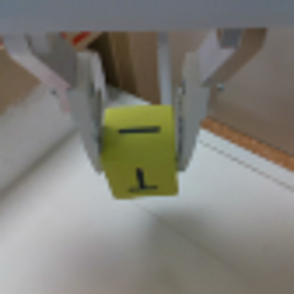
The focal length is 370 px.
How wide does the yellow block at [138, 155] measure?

Looks like 3.9 centimeters.

